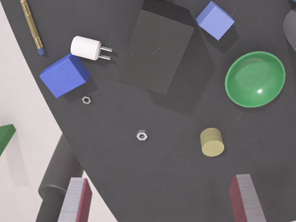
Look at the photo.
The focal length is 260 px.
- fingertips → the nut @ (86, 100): 299 mm.
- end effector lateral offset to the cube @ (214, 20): 69 mm right.
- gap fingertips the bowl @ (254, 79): 291 mm.
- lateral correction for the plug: Left.
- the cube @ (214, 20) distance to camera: 300 mm.
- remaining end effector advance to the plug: 231 mm.
